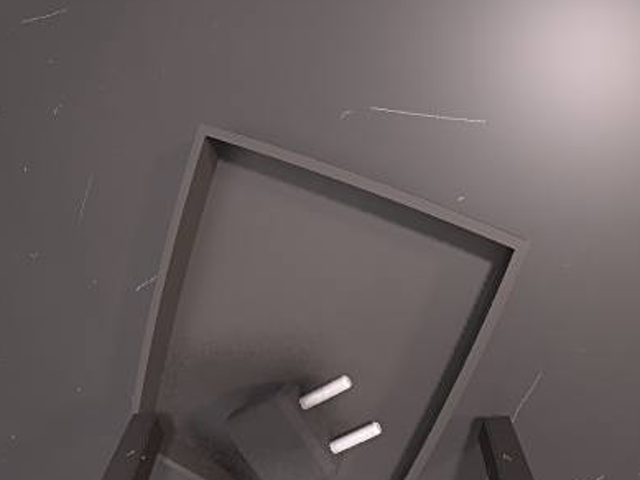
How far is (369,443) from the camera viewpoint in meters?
0.151

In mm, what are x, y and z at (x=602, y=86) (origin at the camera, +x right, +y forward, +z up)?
(90, 123, 51)

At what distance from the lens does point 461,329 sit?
139mm

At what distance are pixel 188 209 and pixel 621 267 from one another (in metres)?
0.144

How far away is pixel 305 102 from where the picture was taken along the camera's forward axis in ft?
0.492

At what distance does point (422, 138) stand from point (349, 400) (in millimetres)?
91

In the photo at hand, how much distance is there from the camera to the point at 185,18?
15.9cm

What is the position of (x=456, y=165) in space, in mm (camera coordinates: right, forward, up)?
(42, 139, 24)

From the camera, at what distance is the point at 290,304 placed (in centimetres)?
15.4

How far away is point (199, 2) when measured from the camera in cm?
15.7

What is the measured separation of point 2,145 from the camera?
0.193 meters

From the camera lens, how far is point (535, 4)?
12.6 cm

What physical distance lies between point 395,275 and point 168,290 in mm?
78
